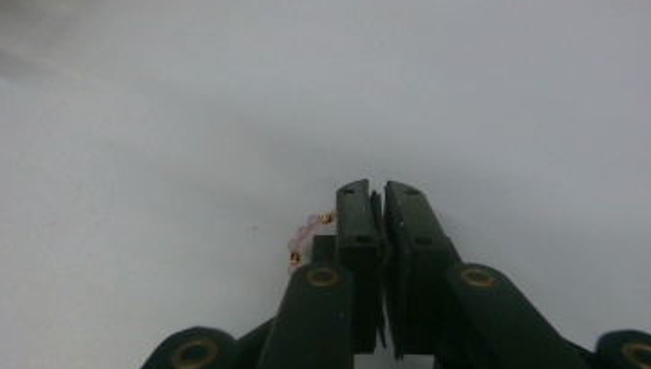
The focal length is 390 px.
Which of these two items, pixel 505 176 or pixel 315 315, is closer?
pixel 315 315

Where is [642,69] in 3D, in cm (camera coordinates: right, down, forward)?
(12.6, -4.6, 15.2)

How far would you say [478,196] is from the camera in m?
0.13

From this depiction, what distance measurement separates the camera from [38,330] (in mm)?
108

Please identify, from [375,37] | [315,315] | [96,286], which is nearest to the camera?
[315,315]

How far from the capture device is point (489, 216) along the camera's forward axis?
0.12 m

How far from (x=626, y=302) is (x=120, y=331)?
0.14 metres

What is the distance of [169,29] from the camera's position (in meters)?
0.16

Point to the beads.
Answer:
(306, 237)

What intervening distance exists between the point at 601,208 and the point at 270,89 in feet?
0.40

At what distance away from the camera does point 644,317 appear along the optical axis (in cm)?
10.8

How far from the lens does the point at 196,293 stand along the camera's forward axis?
0.11 meters

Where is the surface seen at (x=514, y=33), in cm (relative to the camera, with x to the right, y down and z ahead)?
(7.9, -6.3, 16.2)

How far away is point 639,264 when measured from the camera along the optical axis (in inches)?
4.55

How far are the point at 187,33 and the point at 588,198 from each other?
0.528ft

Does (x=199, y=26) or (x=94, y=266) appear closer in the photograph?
(x=94, y=266)

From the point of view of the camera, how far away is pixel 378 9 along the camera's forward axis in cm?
16.9

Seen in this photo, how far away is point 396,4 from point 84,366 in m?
0.17
